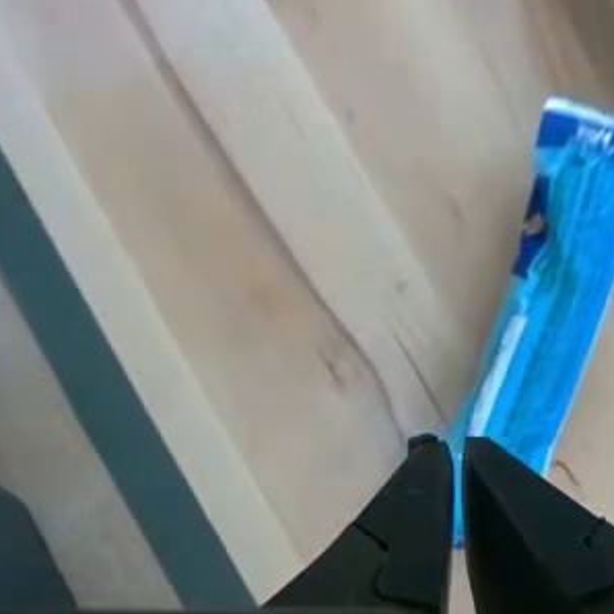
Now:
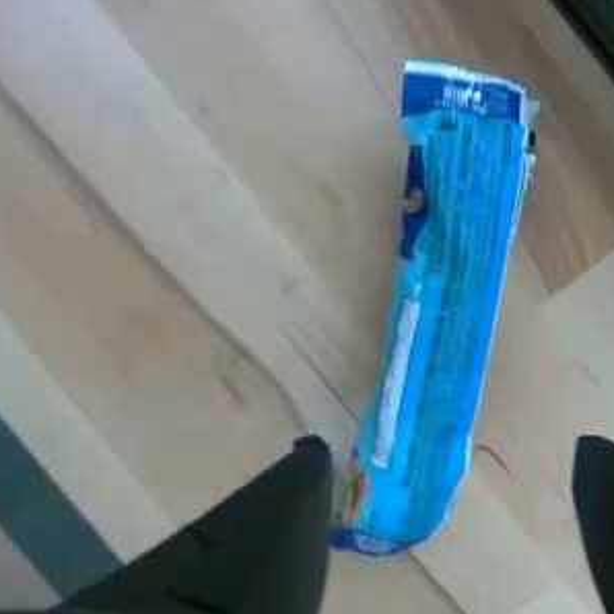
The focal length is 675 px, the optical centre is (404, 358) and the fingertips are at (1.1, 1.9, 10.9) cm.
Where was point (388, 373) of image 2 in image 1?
[486, 379]
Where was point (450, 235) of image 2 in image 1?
[564, 261]
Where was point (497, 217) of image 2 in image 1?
[610, 250]
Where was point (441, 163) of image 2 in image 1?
[567, 195]
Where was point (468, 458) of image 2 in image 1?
[546, 467]
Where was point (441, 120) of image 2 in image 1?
[572, 156]
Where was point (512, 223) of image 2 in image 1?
out of view
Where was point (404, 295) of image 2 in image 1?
[513, 309]
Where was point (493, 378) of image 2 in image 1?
[581, 397]
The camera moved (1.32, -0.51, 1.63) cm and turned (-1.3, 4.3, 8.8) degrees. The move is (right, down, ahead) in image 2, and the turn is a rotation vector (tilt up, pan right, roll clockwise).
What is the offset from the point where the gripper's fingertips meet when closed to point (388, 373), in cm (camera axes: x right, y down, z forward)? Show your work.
In image 1: (486, 379)
Lens distortion: small
With the camera's turn undone = (486, 379) rotated by (1.3, -4.3, -8.8) degrees = (436, 355)
Disparity in x = 436 - 388 = 48 px
Pixels from centre = 436 - 404 = 32 px
Depth = (focal length × move right - pixels from centre × move ahead) / disparity = (675 × 1.32 - 32 × 1.63) / 48 = (891 - 52.16) / 48 = 838.84 / 48 = 17.5 cm
Right of the camera = (x - centre x) × depth / focal length = (388 - 404) × 17.5 / 675 = -0.4 cm
Down from the camera = (y - centre y) × depth / focal length = (373 - 358) × 17.5 / 675 = 0.4 cm
From the fingertips = (right, down, depth) - fingertips = (-0.4, 0.4, 17.5) - (1.1, 1.9, 10.9) = (-1.5, -1.5, 6.6) cm
Between the fingers? no
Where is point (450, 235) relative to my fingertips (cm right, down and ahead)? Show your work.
In image 1: (564, 261)
Lens distortion: small
With the camera's turn undone = (564, 261) rotated by (1.3, -4.3, -8.8) degrees = (494, 228)
Disparity in x = 494 - 450 = 44 px
Pixels from centre = 494 - 404 = 90 px
Depth = (focal length × move right - pixels from centre × move ahead) / disparity = (675 × 1.32 - 90 × 1.63) / 44 = (891 - 146.7) / 44 = 744.3 / 44 = 16.9 cm
Right of the camera = (x - centre x) × depth / focal length = (450 - 404) × 16.9 / 675 = 1.2 cm
Down from the camera = (y - centre y) × depth / focal length = (235 - 358) × 16.9 / 675 = -3.1 cm
From the fingertips = (right, down, depth) - fingertips = (1.2, -3.1, 16.9) - (1.1, 1.9, 10.9) = (0.1, -5.0, 6.0) cm
Between the fingers? no
